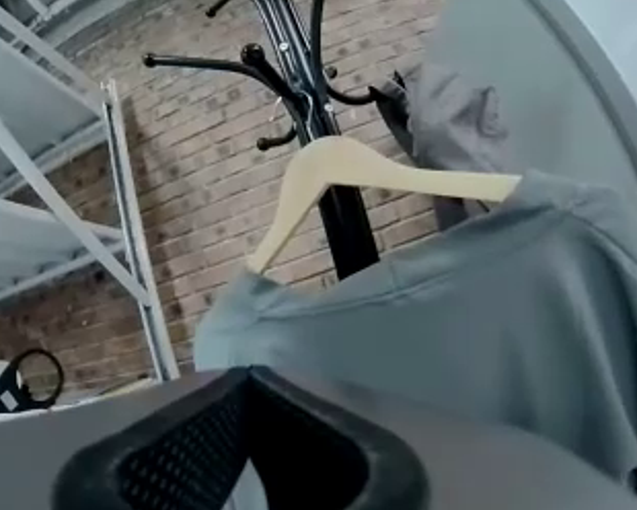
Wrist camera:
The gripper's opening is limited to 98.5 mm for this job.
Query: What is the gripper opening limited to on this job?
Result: 98.5 mm
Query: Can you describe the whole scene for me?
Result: A black coat stand with curved arms rises in front of a brick-patterned surface, and a grey-green garment on a pale hanger is close to the camera. A greyish piece of fabric hangs further back on the stand, and a white metal frame with shelves is on the left. Part of a dark gripper with a mesh-like texture shows at the bottom.
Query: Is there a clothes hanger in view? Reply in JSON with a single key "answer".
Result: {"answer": "yes"}
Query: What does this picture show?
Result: A grey-green garment hangs on a pale hanger in front of a black coat stand, with a brick-patterned surface behind it.
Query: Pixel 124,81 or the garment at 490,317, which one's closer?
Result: The garment at 490,317
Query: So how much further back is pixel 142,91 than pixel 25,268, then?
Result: About 20.1 cm
